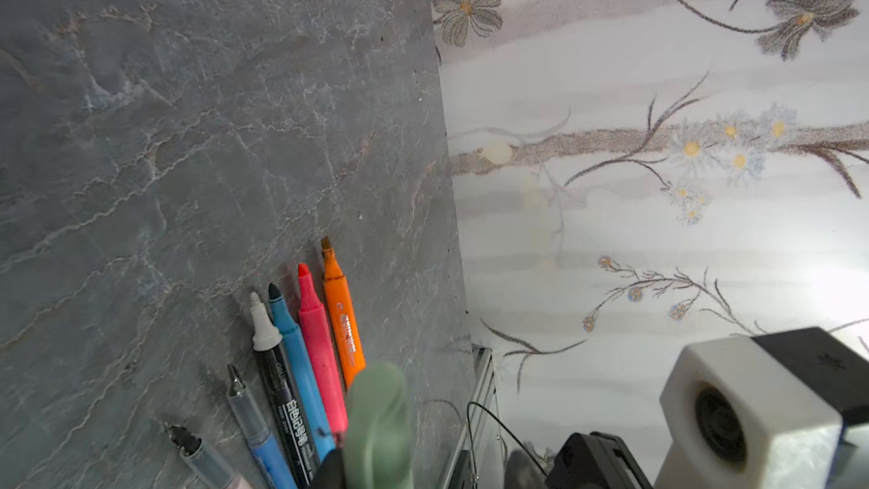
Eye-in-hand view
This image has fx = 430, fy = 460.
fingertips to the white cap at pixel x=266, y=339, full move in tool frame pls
0.080 m left; 0.062 m down; 0.107 m forward.
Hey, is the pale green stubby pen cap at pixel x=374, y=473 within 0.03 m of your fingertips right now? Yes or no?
Yes.
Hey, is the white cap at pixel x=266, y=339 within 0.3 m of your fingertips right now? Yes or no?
Yes.
